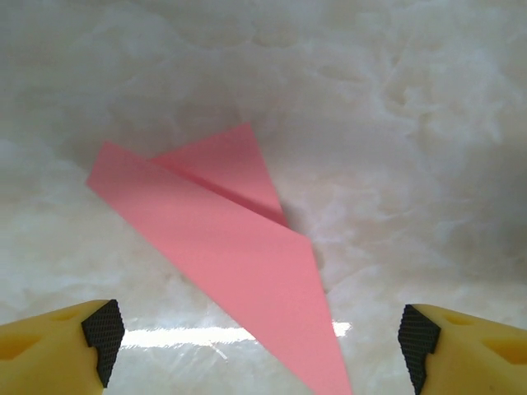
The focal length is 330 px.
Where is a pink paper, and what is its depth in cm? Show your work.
Position in the image: (251, 263)
Edges: (206, 292), (271, 220)
Size in the image = sqrt((271 - 206)^2 + (292 - 220)^2) = 97 px
Physical size ≈ 4.9 cm
Depth = focal length * physical size / size in the image = 330 * 4.9 / 97 = 16.7 cm
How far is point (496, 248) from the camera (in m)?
0.200
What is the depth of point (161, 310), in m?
0.161
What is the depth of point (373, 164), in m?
0.175
